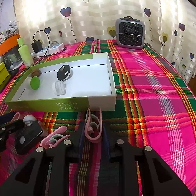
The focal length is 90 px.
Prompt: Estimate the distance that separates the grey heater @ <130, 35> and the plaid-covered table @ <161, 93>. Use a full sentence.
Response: The actual distance between the grey heater @ <130, 35> and the plaid-covered table @ <161, 93> is close to 26.6 centimetres.

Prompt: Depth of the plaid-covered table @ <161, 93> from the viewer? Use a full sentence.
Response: The plaid-covered table @ <161, 93> lies at roughly 15.9 centimetres from the camera.

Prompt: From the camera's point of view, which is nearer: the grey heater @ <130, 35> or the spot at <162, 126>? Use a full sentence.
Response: In the depth comparison of the grey heater @ <130, 35> and the spot at <162, 126>, the closer one is the spot at <162, 126>.

